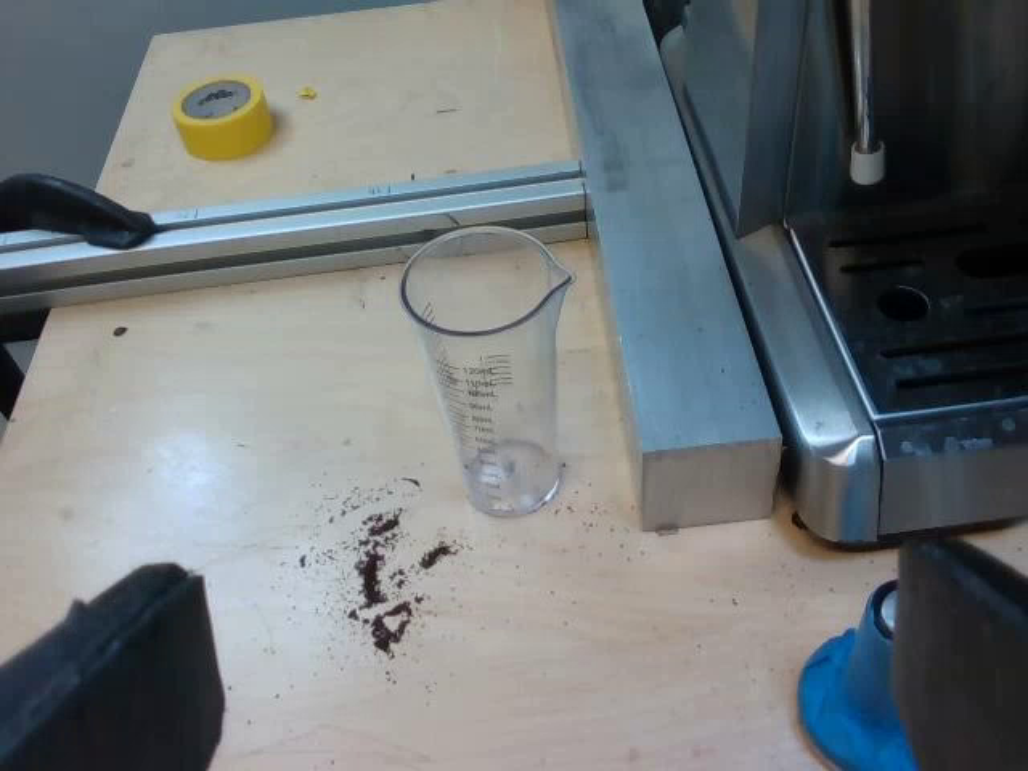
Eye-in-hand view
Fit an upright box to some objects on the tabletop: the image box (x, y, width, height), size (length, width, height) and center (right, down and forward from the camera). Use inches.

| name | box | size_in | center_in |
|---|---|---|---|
| clear plastic measuring cup | [400, 226, 173, 290] | [2.0, 2.0, 4.5] | [-0.2, 0.1, 14.3] |

